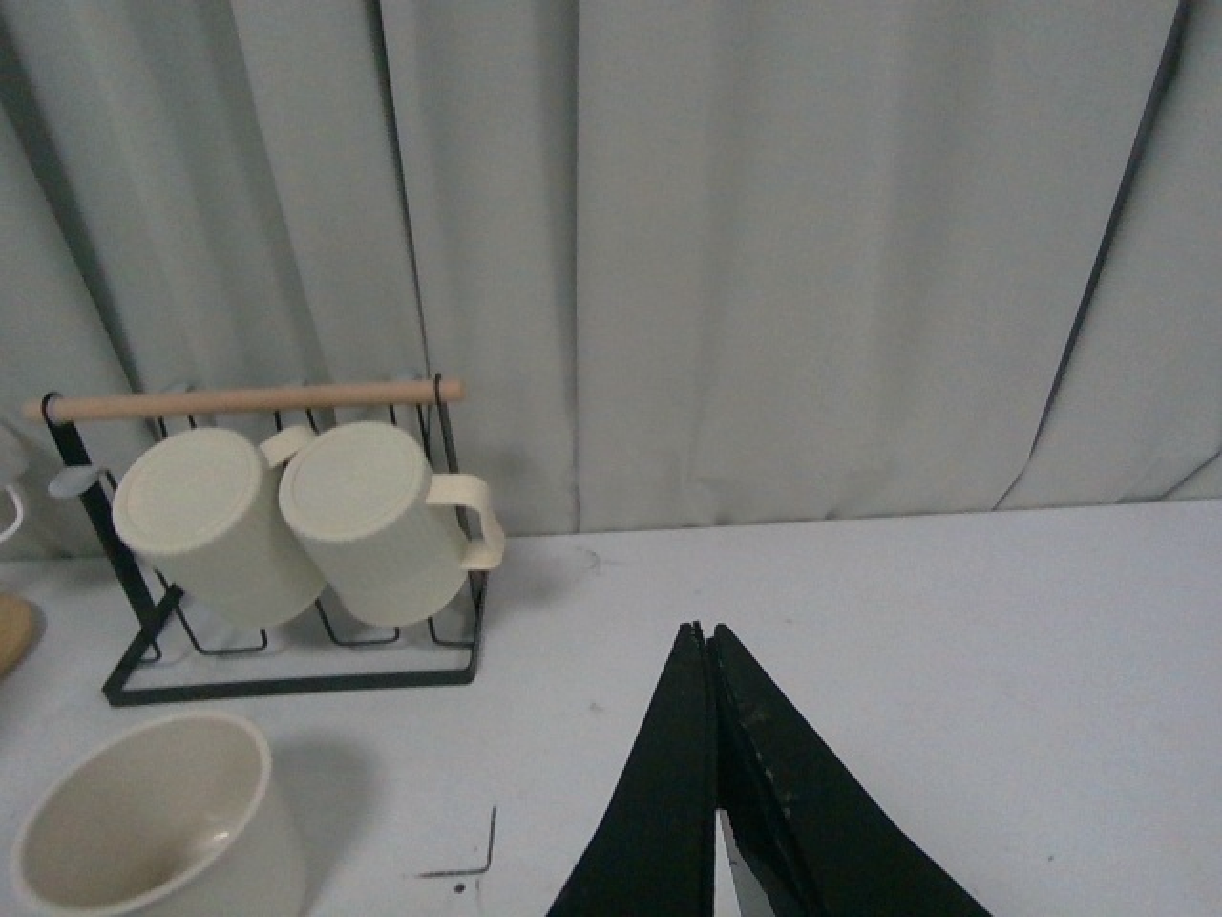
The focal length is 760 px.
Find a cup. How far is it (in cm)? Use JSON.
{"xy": [367, 507], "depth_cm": 37.8}
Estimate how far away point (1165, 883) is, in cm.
36.0
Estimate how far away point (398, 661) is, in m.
0.489
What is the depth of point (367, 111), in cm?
40.5
